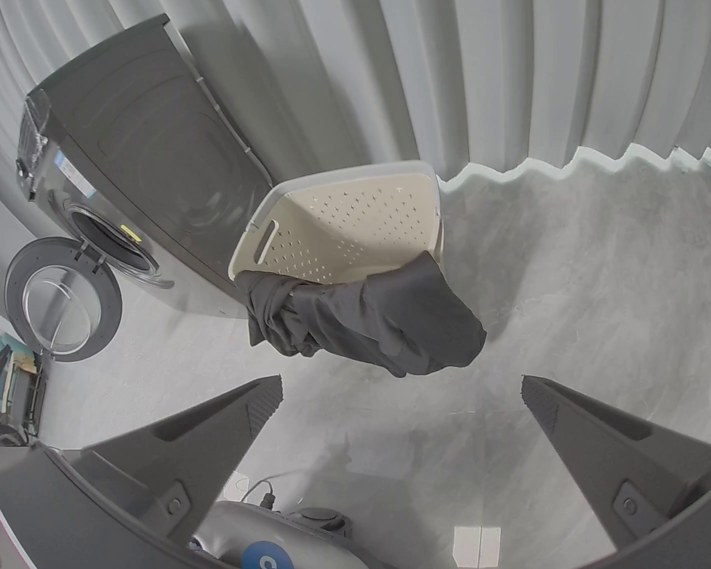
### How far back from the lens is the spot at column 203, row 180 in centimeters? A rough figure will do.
59 cm.

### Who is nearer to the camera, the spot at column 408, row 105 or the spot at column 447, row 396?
The spot at column 447, row 396.

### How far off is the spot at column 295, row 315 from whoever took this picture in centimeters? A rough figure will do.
45 cm.

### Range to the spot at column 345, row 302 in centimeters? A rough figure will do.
37 cm.

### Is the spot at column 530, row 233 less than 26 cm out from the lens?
No.

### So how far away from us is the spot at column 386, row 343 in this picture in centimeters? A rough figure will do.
39 cm.

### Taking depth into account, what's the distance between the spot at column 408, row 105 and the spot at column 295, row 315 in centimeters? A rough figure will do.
69 cm.

